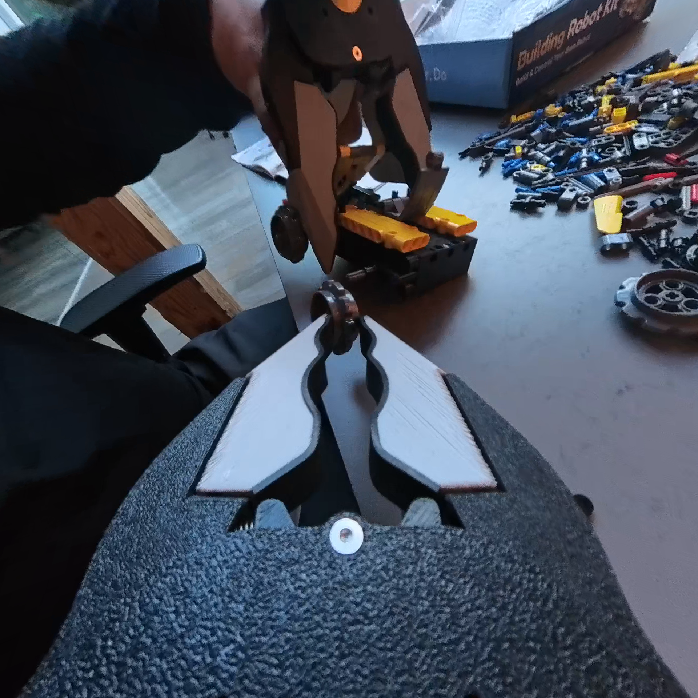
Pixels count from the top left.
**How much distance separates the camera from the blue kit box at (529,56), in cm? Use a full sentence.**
The blue kit box at (529,56) lies at roughly 27.8 centimeters from the camera.

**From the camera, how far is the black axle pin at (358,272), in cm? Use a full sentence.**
The distance from the camera to the black axle pin at (358,272) comes out to 19.6 centimeters.

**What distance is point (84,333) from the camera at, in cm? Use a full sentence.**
In this image, the depth of point (84,333) is roughly 39.8 centimeters.

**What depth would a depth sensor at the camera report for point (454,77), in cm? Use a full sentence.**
From the viewpoint of this photo, point (454,77) is 32.8 centimeters away.

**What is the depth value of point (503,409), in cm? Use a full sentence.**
The range from the camera to point (503,409) is 14.8 centimeters.

